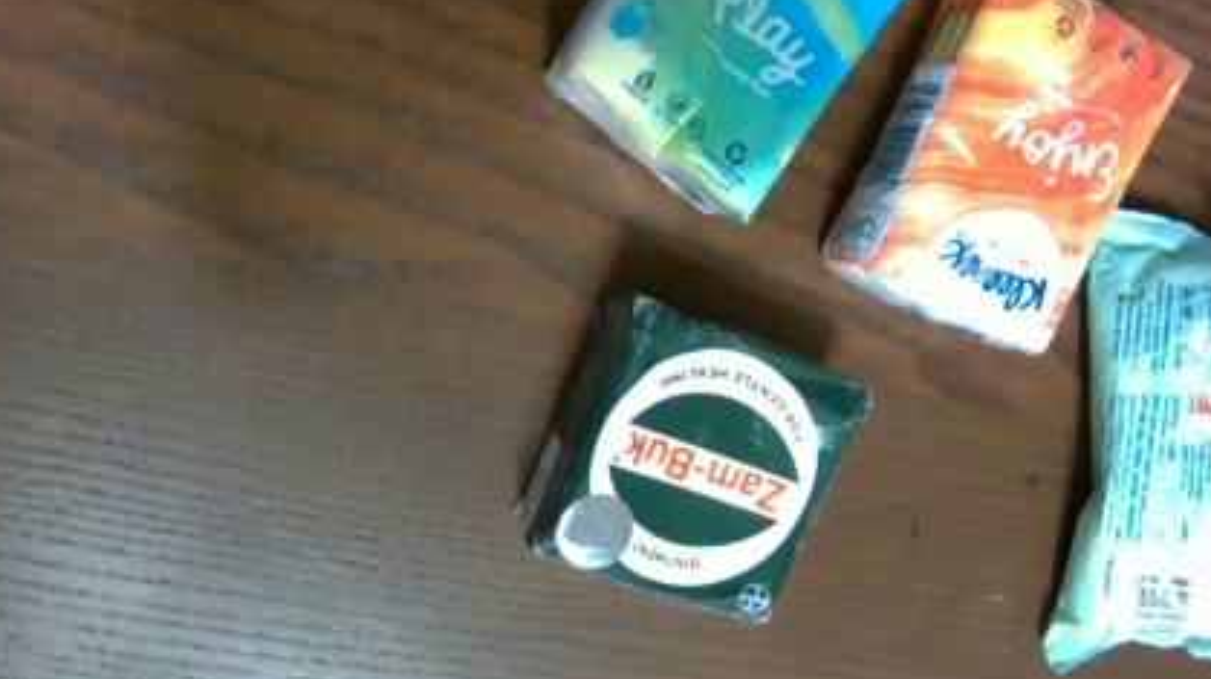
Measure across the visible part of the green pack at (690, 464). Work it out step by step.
Physical size ≈ 6.1 cm
Edges: (641, 588), (742, 336)
Size in the image = √((742 - 641)² + (588 - 336)²) = 271 px
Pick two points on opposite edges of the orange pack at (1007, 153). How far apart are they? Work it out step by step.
Physical size ≈ 5.3 cm
Edges: (903, 101), (1115, 207)
Size in the image = √((1115 - 903)² + (207 - 101)²) = 237 px
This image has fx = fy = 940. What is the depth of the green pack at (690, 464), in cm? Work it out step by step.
Distance = focal length · physical size / size in the image = 940 · 6.1 / 271 = 21.2 cm
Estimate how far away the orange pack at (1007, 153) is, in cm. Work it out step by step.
Distance = focal length · physical size / size in the image = 940 · 5.3 / 237 = 21.0 cm
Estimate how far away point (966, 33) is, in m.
0.200
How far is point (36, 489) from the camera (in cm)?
20.3
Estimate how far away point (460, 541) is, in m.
0.229
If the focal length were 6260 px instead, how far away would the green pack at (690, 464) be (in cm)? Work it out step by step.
Distance = focal length · physical size / size in the image = 6260 · 6.1 / 271 = 140.9 cm
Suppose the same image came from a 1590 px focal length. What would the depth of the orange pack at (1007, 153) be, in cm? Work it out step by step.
Distance = focal length · physical size / size in the image = 1590 · 5.3 / 237 = 35.6 cm
